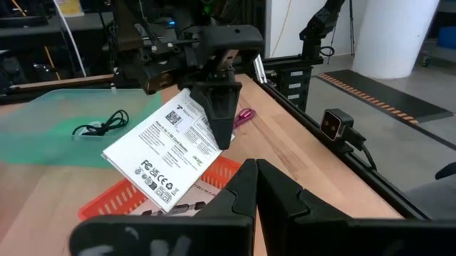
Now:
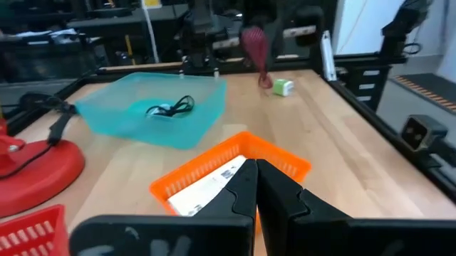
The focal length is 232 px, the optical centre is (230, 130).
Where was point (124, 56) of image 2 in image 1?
[47, 69]
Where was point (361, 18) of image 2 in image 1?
[287, 23]
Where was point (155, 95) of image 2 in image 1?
[84, 113]
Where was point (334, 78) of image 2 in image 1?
[265, 81]
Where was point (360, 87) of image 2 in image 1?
[289, 86]
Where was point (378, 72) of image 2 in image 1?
[302, 72]
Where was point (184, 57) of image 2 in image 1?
[115, 69]
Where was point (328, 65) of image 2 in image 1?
[258, 69]
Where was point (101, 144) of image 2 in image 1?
[19, 175]
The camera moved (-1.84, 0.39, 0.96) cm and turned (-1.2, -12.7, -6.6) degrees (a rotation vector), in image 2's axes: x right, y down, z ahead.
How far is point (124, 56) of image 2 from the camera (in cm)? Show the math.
Same point in image 1: (47, 69)
Lens distortion: small
Without the rotation = (47, 69) rotated by (1.2, 12.7, 6.6) degrees = (125, 56)
Parallax in x = 125 - 124 = 1 px, too small to triangulate
Depth: about 241.1 cm
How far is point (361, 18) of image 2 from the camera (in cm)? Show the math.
Same point in image 1: (287, 23)
Lens distortion: small
Without the rotation = (287, 23) rotated by (1.2, 12.7, 6.6) degrees = (361, 18)
Parallax in x = 361 - 361 = 0 px, too small to triangulate
Depth: about 272.9 cm
